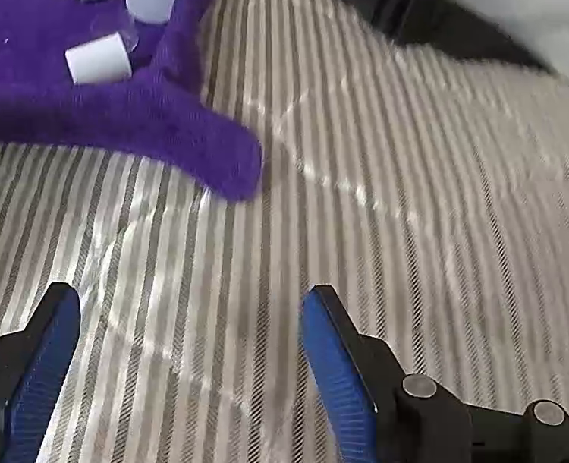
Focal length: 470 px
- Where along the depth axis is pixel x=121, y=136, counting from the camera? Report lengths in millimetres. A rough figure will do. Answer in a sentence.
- Pixel x=121, y=136 lies at roughly 209 millimeters from the camera.
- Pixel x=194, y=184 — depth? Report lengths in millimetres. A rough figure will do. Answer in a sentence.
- Looking through the camera, pixel x=194, y=184 is about 212 millimeters away.
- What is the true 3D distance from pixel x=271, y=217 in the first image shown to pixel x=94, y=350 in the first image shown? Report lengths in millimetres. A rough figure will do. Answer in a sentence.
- Pixel x=94, y=350 in the first image shown lies at a distance from pixel x=271, y=217 in the first image shown of about 94 millimeters.
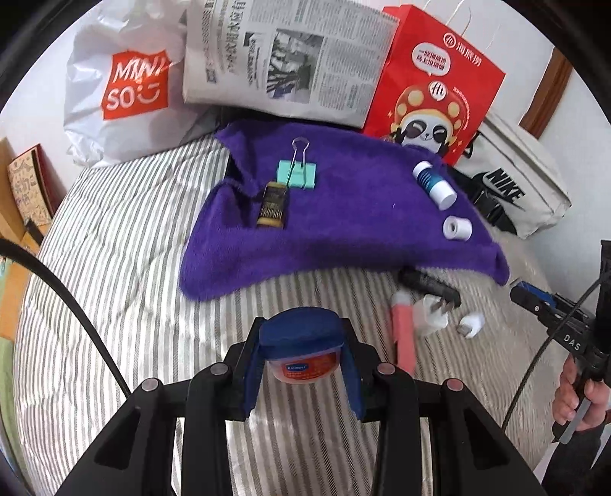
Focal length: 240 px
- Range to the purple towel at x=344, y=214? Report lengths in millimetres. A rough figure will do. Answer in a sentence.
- Relative to the camera, the purple towel at x=344, y=214 sits at a depth of 239 millimeters.
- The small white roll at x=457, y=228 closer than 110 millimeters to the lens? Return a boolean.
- False
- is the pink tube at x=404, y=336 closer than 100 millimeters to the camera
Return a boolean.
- False
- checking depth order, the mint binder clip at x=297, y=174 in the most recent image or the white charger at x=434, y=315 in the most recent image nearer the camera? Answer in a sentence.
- In the depth comparison of the mint binder clip at x=297, y=174 in the most recent image and the white charger at x=434, y=315 in the most recent image, the closer one is the white charger.
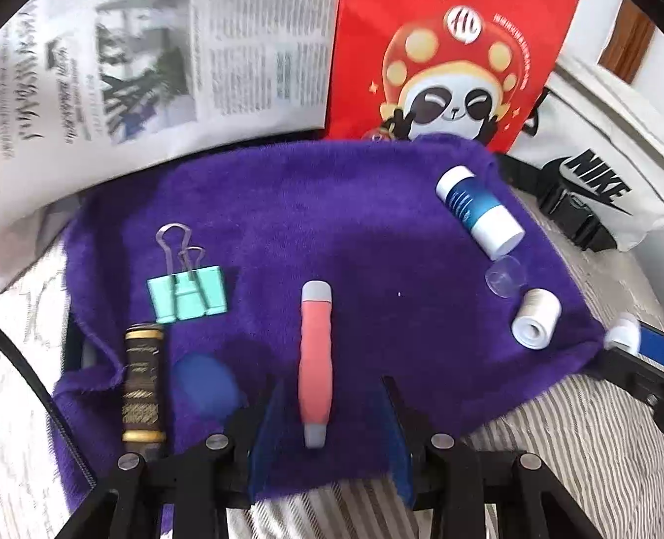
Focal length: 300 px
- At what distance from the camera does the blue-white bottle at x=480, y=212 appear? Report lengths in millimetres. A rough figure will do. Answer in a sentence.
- The distance between the lens and the blue-white bottle at x=480, y=212 is 204 millimeters.
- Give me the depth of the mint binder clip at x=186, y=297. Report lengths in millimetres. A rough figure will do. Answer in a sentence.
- The mint binder clip at x=186, y=297 sits 152 millimeters from the camera.
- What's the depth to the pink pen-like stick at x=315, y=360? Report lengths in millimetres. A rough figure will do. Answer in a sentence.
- The depth of the pink pen-like stick at x=315, y=360 is 142 millimeters.
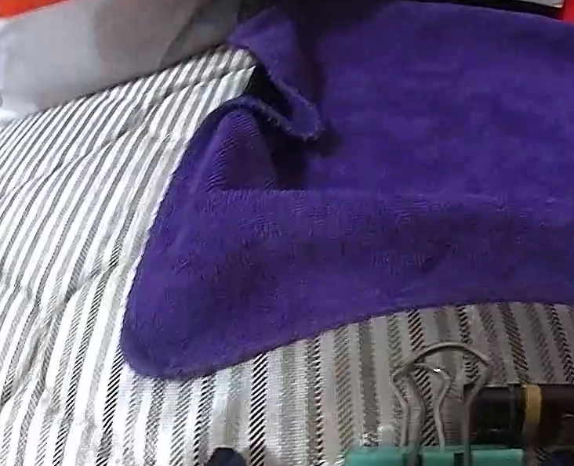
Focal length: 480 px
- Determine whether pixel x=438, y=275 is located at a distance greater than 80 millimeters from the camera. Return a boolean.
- True
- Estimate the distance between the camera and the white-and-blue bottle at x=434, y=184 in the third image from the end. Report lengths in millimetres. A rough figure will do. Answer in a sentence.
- The z-distance from the camera to the white-and-blue bottle at x=434, y=184 in the third image from the end is 285 millimeters.
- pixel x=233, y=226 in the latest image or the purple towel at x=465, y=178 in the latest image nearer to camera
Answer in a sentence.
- Of pixel x=233, y=226 in the latest image and the purple towel at x=465, y=178 in the latest image, the one in front from the camera's view is pixel x=233, y=226 in the latest image.
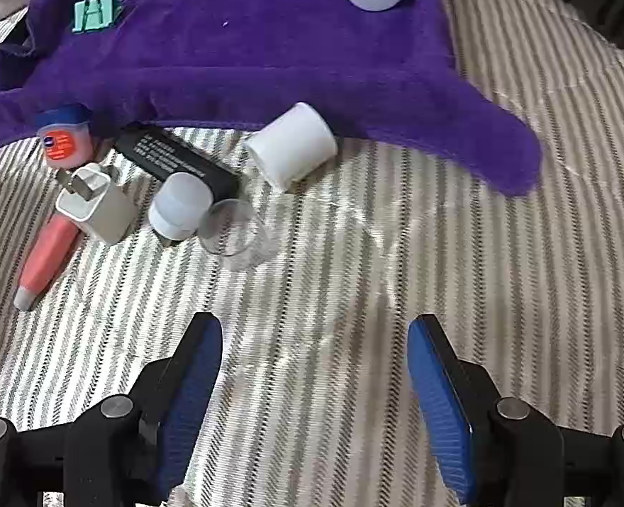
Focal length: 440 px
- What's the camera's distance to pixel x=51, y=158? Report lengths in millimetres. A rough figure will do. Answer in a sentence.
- Seen from the camera, pixel x=51, y=158 lies at a depth of 214 millimeters.
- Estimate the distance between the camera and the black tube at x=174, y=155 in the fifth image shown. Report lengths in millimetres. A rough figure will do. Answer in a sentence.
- As far as I can tell, the black tube at x=174, y=155 in the fifth image shown is 204 millimeters from the camera.
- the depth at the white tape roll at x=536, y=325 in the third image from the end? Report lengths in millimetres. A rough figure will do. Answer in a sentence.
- Seen from the camera, the white tape roll at x=536, y=325 in the third image from the end lies at a depth of 159 millimeters.
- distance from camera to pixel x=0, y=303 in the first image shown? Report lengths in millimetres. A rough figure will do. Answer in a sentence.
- The depth of pixel x=0, y=303 in the first image shown is 174 millimeters.
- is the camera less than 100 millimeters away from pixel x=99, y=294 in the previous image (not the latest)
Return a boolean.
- False
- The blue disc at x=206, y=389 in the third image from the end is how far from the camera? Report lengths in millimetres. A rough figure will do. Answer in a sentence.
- The camera sees the blue disc at x=206, y=389 in the third image from the end at a depth of 107 millimeters.
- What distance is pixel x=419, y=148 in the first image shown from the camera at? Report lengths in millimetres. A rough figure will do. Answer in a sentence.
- Pixel x=419, y=148 in the first image shown sits 233 millimeters from the camera.
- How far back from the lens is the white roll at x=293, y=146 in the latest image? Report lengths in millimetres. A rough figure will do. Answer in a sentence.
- From the lens, the white roll at x=293, y=146 in the latest image is about 178 millimeters away.
